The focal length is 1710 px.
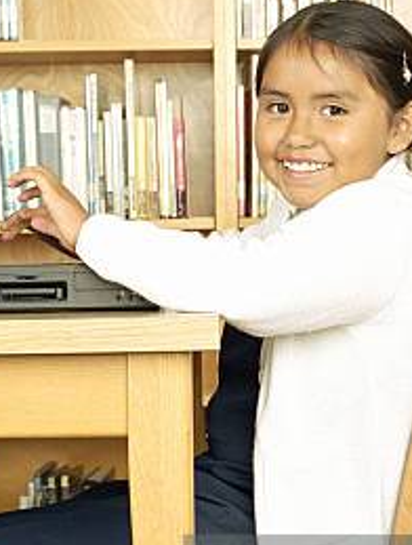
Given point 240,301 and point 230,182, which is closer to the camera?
point 240,301

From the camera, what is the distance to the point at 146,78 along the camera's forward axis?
12.0 ft

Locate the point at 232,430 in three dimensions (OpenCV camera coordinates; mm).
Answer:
(30, 180, 1952)

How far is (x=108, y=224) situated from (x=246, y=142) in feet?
5.67

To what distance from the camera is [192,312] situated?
169 centimetres

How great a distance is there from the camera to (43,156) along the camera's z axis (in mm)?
3514

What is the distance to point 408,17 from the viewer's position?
12.0 ft

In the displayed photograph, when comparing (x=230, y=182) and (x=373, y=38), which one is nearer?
(x=373, y=38)

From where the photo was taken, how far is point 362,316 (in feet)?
5.78

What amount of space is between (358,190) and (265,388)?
0.23 meters

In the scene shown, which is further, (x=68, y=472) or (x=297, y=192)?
(x=68, y=472)

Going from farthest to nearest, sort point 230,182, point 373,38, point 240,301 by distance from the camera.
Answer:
point 230,182 > point 373,38 > point 240,301

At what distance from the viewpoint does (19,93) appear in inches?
138

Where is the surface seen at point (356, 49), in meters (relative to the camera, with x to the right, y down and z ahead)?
(0.17, -0.26, 2.00)

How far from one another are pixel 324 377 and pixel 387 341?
8cm

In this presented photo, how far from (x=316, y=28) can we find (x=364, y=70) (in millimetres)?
74

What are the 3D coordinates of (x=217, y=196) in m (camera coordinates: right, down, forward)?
(0.02, -0.15, 3.42)

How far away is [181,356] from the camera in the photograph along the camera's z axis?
160 centimetres

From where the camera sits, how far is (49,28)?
364cm

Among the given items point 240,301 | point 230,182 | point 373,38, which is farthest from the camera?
point 230,182

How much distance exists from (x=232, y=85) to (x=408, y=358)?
1.66 meters

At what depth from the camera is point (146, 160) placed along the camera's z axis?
3.52m

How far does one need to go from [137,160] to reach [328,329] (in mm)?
1772
